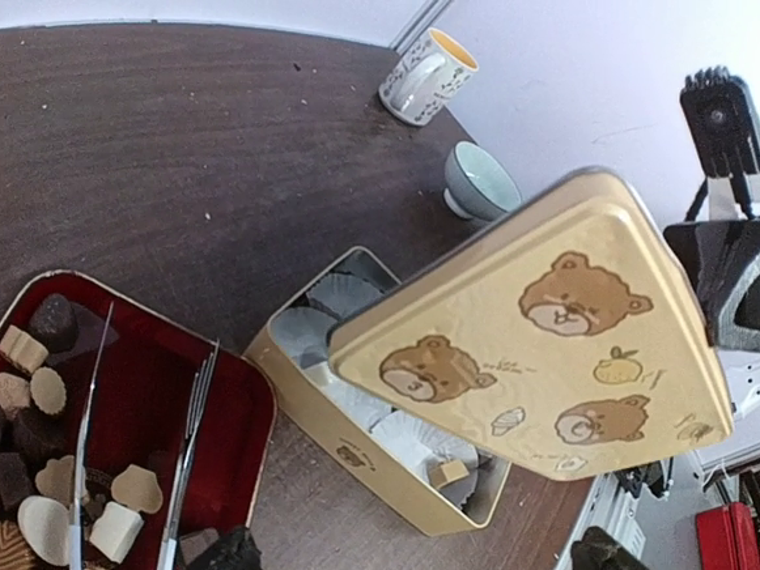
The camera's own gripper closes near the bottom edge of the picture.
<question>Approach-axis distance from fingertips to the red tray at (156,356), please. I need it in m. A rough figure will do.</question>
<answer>0.14 m</answer>
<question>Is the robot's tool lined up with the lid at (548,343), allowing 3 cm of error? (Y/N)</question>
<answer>N</answer>
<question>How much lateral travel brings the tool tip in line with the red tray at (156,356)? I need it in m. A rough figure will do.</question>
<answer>0.15 m to the left</answer>
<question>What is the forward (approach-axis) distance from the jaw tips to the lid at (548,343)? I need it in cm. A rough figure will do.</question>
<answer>5 cm</answer>
